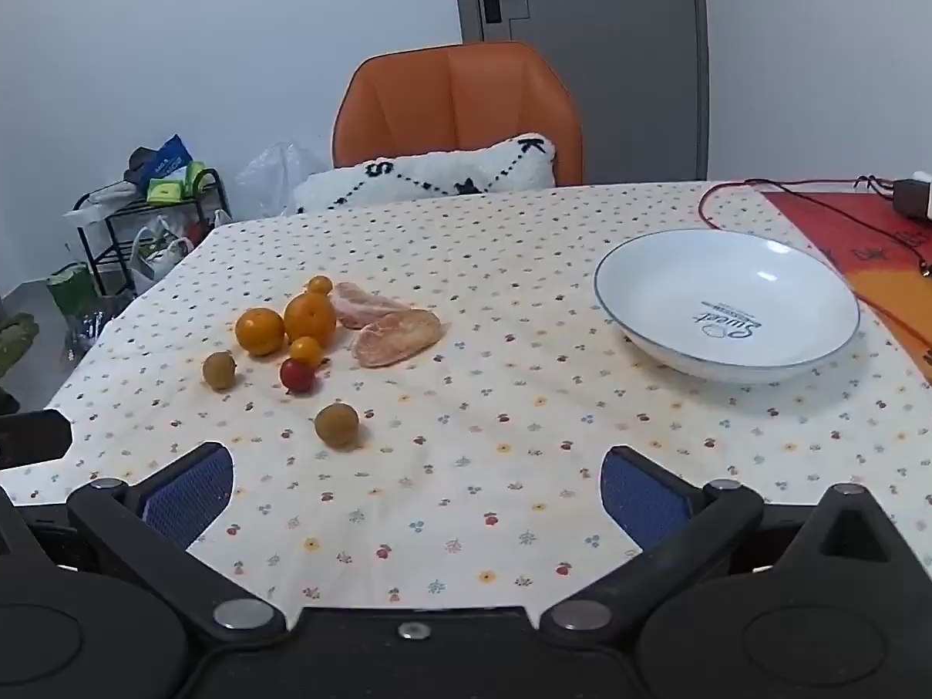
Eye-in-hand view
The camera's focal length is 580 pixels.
**Question:** What gripper opening do I need for the small orange fruit located at (258, 329), in inches?
**Answer:** 1.6 inches

**Question:** depth check: the brown-green fruit located at (335, 423) vs the white bowl, which is farther
**Answer:** The white bowl

**Question:** Distance between the white bowl located at (721, 305) and the white cushion located at (515, 165) please
Answer in inches.
**Answer:** 25.7 inches

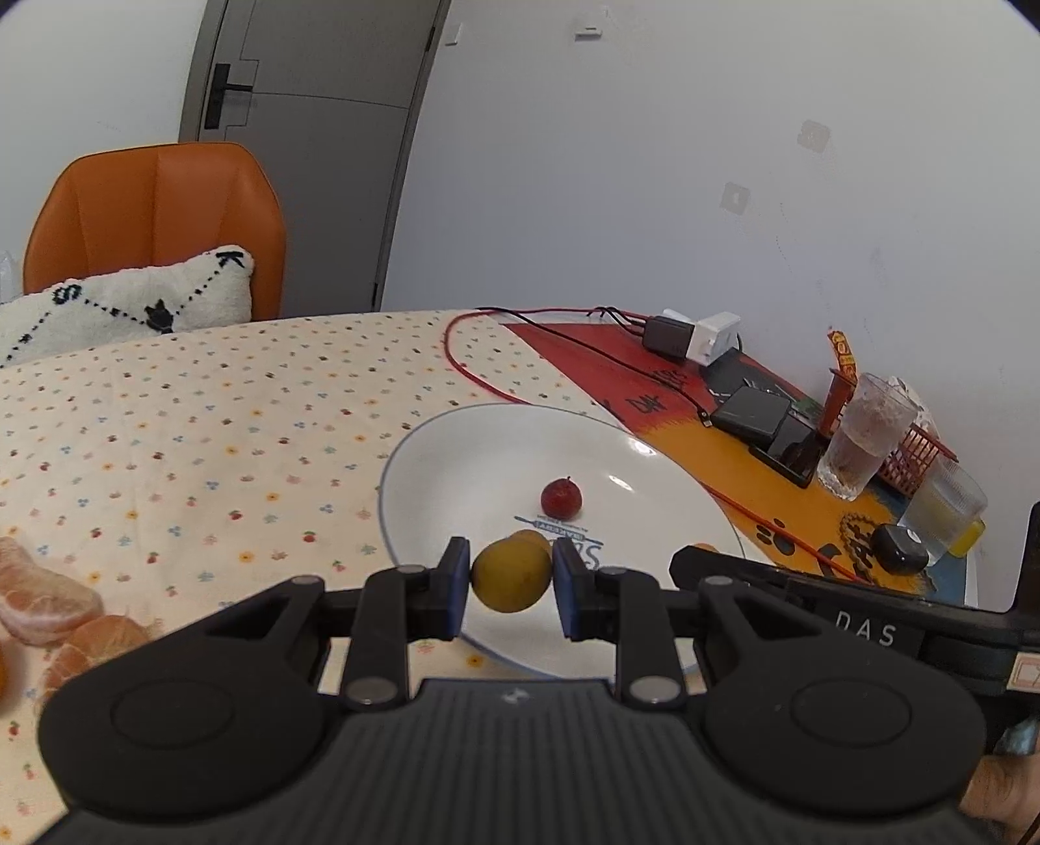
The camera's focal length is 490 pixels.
**Question:** depth check: the plate vs the yellow-green round fruit located at (511, 576), which is farther
**Answer:** The plate

**Question:** Distance between the white pillow located at (203, 292) and the plate located at (471, 473) please
Answer in inches.
**Answer:** 23.7 inches

